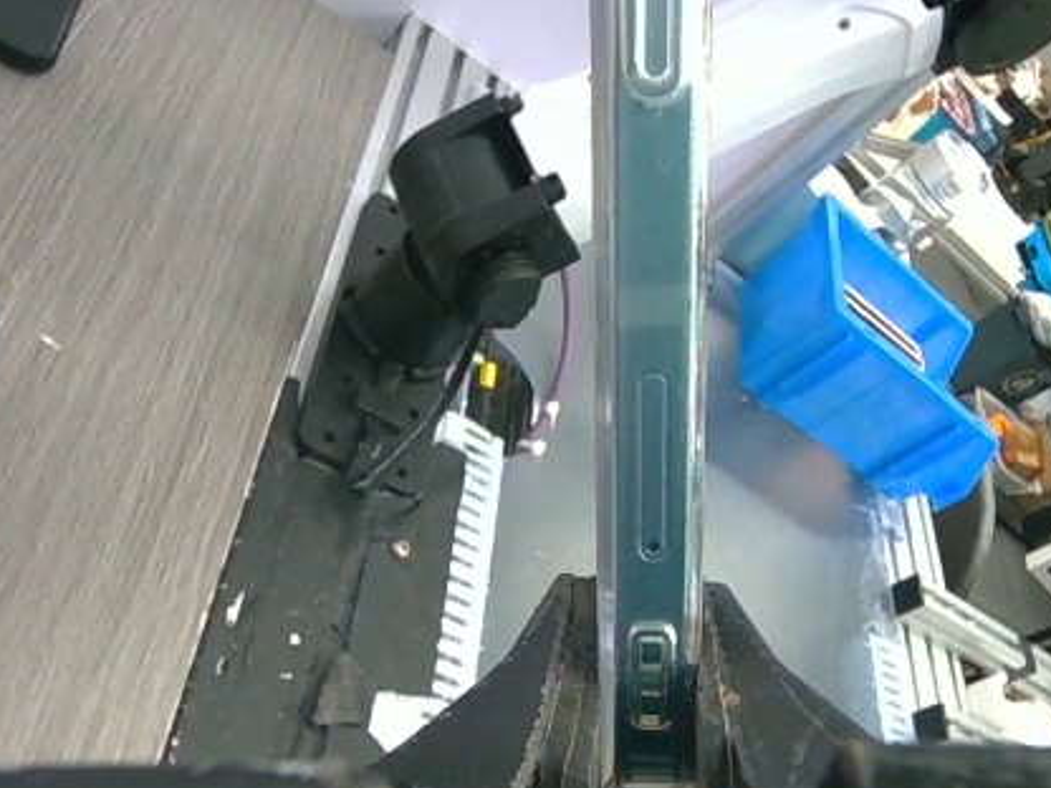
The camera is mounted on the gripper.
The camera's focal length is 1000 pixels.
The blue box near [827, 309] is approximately 25.4 centimeters in width.
